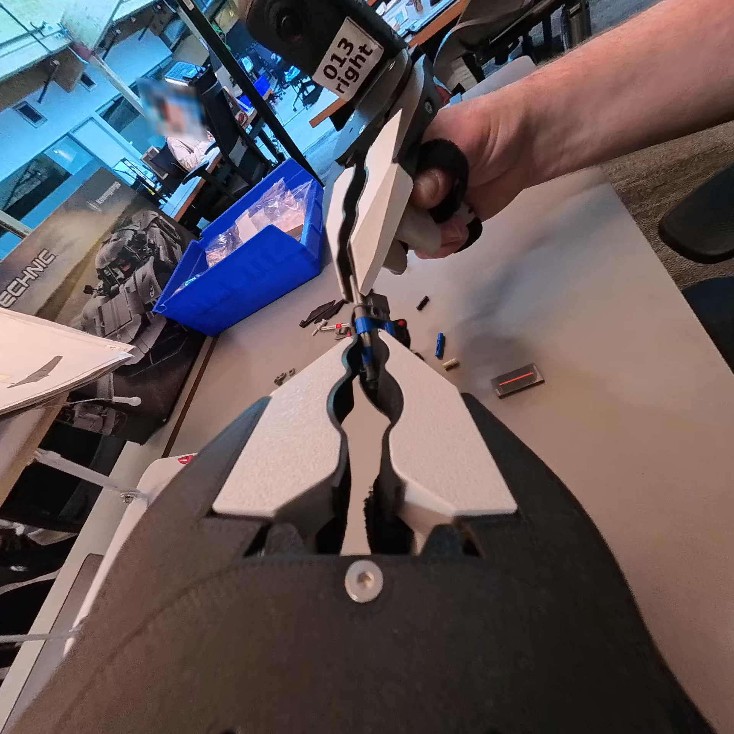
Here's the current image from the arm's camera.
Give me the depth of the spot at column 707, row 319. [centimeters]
Somewhere near 26.0 cm.
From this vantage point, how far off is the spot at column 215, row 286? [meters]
Maybe 0.474 m.
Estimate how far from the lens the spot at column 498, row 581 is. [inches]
I'd say 1.9 in.
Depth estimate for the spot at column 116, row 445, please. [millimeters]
It's about 1131 mm away.
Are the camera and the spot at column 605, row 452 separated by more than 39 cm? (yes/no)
No.
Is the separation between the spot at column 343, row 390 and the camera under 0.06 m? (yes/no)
No.
